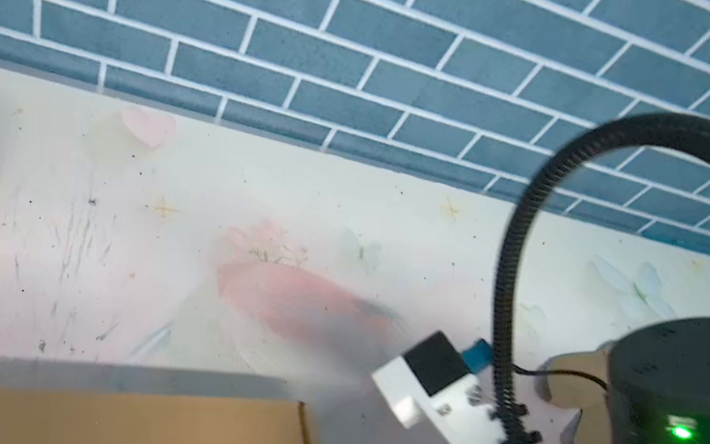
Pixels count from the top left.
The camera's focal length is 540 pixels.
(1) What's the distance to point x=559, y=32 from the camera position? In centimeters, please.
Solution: About 62.5 centimeters.
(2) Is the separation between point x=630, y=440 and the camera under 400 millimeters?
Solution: Yes
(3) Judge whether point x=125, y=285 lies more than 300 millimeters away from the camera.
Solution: Yes
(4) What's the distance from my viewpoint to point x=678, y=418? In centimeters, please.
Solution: Looks like 21.8 centimeters.
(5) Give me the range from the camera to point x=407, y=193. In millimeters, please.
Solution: It's about 646 millimeters away.
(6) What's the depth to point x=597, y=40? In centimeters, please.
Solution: 64.0 centimeters or so.
